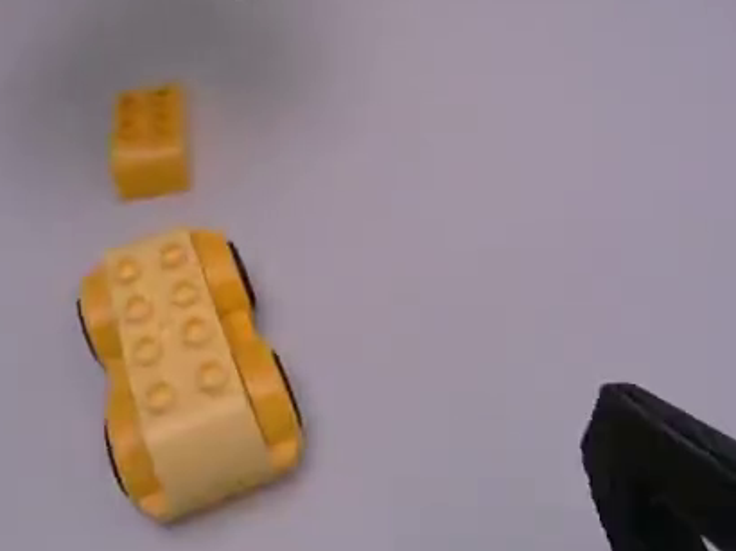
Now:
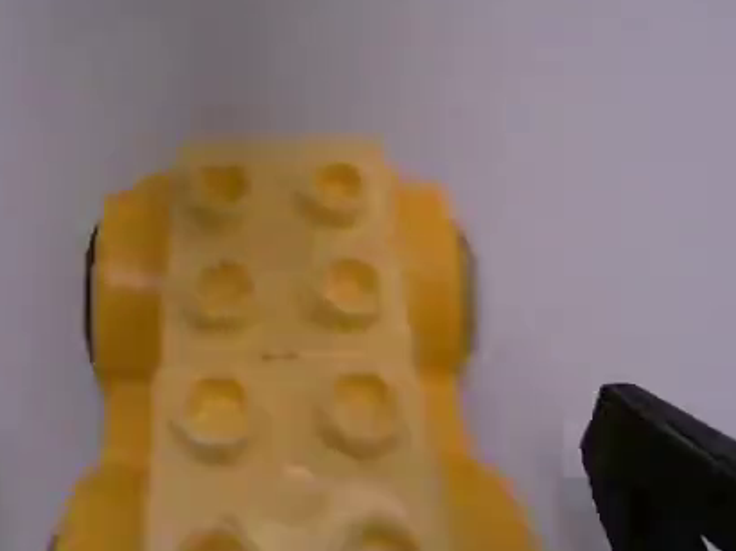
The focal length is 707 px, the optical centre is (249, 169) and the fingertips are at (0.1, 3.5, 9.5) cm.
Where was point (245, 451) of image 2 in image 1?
[159, 358]
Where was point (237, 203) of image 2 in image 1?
[133, 271]
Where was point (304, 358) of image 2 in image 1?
[173, 320]
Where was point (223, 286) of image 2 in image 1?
[136, 305]
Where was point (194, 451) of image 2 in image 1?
[142, 363]
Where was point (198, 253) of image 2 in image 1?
[123, 296]
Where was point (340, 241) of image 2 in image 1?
[177, 272]
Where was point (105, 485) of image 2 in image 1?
[117, 399]
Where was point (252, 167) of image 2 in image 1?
[135, 254]
